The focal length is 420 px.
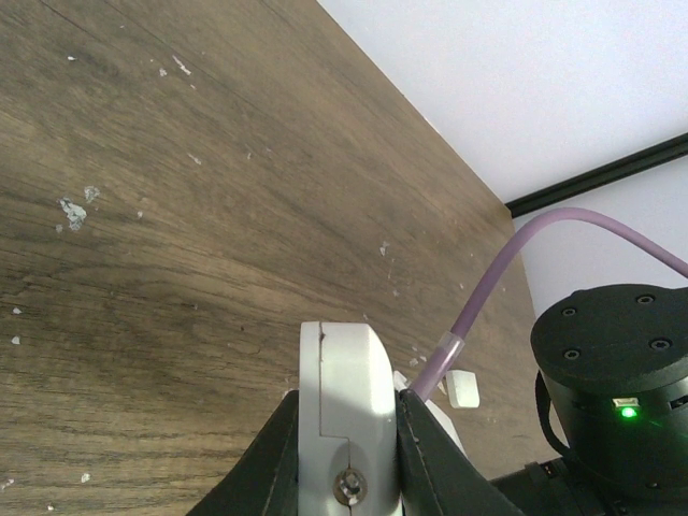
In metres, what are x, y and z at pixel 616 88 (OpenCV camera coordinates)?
(0.425, -0.274, 0.659)

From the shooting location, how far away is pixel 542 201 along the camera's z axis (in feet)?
2.92

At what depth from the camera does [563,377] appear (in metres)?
0.14

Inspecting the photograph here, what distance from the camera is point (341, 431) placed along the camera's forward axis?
0.07 meters

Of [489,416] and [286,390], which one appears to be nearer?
[286,390]

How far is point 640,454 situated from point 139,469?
0.650ft

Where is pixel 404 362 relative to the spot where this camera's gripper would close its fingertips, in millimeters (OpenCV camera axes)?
(50, 57, 286)

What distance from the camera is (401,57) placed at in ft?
1.96

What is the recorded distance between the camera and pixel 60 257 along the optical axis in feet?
0.61

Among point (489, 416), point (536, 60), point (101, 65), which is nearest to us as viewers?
point (101, 65)

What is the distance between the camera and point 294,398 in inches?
3.28

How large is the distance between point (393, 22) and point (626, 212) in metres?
0.58

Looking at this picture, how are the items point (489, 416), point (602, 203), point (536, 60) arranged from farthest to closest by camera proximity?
point (602, 203) → point (536, 60) → point (489, 416)

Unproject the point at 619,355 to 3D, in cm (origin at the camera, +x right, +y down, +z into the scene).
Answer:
(9.1, 3.1, 13.9)

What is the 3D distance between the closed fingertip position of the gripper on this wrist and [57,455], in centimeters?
13.9

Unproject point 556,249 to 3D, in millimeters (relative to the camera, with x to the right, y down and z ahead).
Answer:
(424, -24, 854)

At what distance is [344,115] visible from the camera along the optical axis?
44.4 cm

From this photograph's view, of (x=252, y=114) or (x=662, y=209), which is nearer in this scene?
(x=252, y=114)

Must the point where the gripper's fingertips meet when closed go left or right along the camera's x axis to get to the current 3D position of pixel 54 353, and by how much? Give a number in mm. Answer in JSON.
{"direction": "left", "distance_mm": 123}

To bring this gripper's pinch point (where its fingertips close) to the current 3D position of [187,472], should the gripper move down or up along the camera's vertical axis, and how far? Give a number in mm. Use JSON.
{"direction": "down", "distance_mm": 66}

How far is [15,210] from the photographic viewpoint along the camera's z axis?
179 millimetres

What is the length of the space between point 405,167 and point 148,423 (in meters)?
0.42

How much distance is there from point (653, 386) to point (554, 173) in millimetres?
814

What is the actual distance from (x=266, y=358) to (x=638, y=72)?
70.9 centimetres

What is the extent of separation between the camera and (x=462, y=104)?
0.68 metres

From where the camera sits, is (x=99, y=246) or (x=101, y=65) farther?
(x=101, y=65)

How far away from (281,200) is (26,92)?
16.2cm
